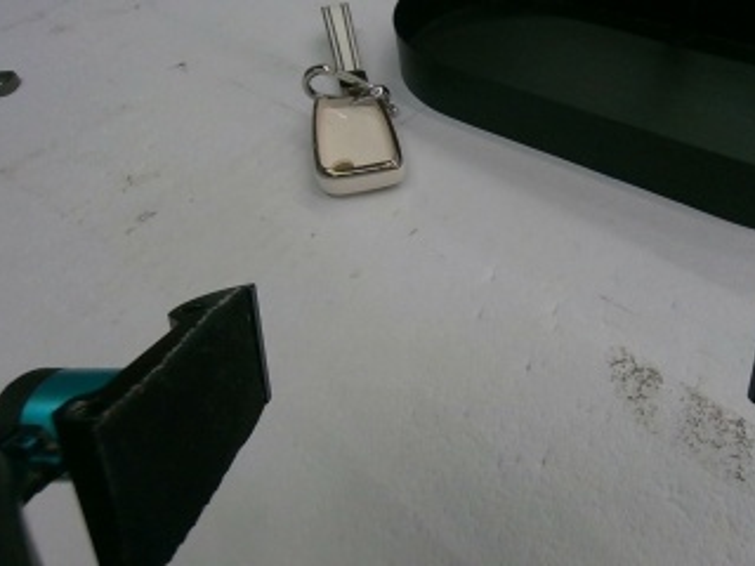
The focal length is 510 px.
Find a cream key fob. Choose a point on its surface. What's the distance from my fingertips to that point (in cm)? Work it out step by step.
Where the fingertips would meet: at (493, 312), depth ≈ 11.2 cm
Cream key fob: at (357, 147), depth ≈ 24.1 cm
Forward = object depth - fingertip depth = 24.1 - 11.2 = 12.9 cm
Right of the fingertips ≈ -5.4 cm
Down from the fingertips ≈ -7.0 cm
Distance = √(forward² + right² + down²) = √(12.9² + (-5.4)² + (-7.0)²) = 15.6 cm
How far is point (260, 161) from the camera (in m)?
0.260
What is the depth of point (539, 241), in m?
0.216
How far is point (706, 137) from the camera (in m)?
0.255
